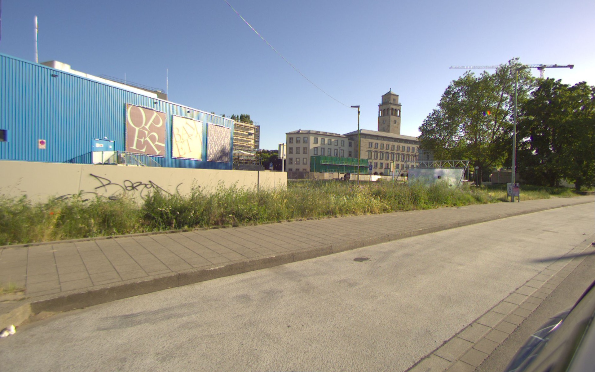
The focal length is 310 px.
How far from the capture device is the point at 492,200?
18.5 m

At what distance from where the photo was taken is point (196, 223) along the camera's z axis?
7.10 metres

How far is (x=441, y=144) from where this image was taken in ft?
191

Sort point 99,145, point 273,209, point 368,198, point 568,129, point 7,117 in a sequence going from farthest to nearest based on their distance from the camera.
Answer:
1. point 568,129
2. point 99,145
3. point 7,117
4. point 368,198
5. point 273,209

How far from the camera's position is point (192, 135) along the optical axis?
115 feet

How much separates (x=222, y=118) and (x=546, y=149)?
170ft

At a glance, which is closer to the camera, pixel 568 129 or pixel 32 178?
pixel 32 178

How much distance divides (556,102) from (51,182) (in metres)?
60.1

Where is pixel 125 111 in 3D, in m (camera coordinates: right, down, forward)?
(-15.17, -6.12, 27.68)

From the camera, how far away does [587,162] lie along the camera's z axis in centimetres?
4248

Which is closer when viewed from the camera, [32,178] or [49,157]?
[32,178]

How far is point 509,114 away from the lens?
2119 inches

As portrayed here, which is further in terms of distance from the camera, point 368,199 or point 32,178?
point 368,199

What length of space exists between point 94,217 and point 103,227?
0.51 meters

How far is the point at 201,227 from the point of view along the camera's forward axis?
6.89m

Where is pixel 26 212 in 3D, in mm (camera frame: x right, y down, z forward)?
(-4863, 525, 5603)

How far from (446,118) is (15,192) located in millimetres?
63341

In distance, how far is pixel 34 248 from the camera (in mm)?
4928

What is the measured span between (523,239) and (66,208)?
10.9 metres

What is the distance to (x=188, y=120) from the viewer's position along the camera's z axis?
34.4 meters

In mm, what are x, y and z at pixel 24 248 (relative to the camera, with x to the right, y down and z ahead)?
(-4246, 997, 4851)

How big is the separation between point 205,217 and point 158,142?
26991mm

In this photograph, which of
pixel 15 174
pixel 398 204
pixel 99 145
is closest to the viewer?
pixel 15 174
